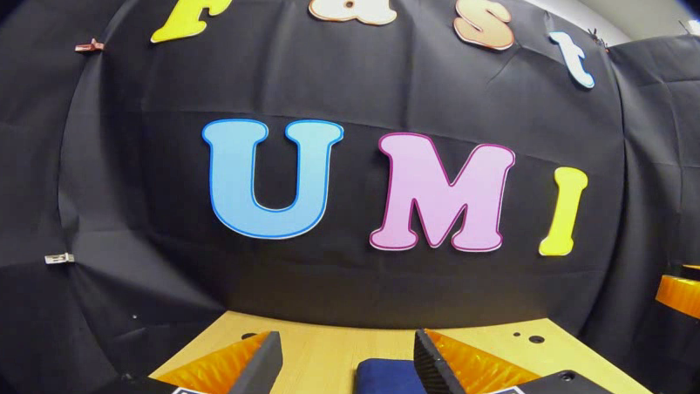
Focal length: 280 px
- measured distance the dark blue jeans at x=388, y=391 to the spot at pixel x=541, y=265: 23.8 in
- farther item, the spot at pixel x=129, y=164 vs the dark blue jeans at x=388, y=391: the spot at pixel x=129, y=164
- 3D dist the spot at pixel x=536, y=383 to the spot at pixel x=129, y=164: 35.8 in
